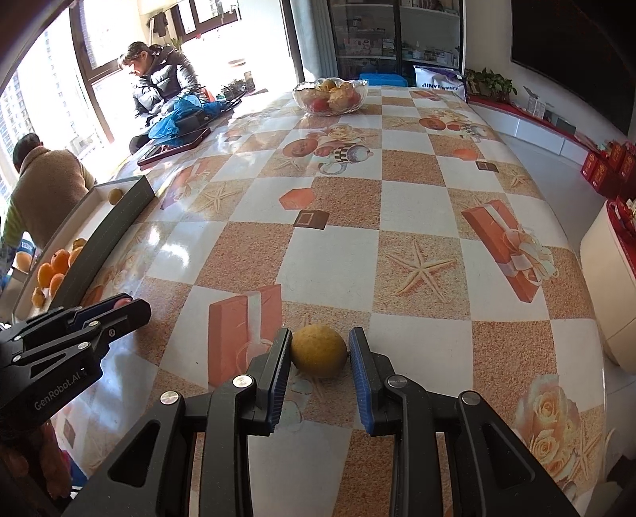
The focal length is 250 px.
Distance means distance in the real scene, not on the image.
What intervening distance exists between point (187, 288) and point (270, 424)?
13.7cm

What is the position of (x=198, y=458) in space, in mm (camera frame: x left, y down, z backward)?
(67, 103, -94)

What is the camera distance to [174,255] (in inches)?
7.33

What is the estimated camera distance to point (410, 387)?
0.228 ft

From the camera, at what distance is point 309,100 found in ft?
1.009

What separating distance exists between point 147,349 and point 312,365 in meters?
0.125

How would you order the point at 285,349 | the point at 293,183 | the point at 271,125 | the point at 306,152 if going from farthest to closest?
the point at 271,125
the point at 306,152
the point at 293,183
the point at 285,349

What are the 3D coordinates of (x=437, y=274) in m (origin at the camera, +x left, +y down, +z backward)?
(-0.075, 0.001, -0.146)

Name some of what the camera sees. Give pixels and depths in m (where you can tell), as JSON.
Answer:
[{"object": "glass bowl", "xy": [330, 98]}, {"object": "yellow fruit", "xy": [318, 350], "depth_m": 0.102}]

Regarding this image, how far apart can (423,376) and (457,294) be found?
0.186ft

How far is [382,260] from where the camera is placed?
0.518 feet

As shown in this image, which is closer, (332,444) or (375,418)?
(375,418)

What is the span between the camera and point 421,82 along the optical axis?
1119 millimetres

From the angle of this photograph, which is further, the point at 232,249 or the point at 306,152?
the point at 306,152

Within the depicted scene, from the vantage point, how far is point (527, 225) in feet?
0.505

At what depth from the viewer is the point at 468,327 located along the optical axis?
122 millimetres

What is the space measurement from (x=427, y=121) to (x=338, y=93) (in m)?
0.138

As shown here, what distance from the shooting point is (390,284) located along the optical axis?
0.147 m
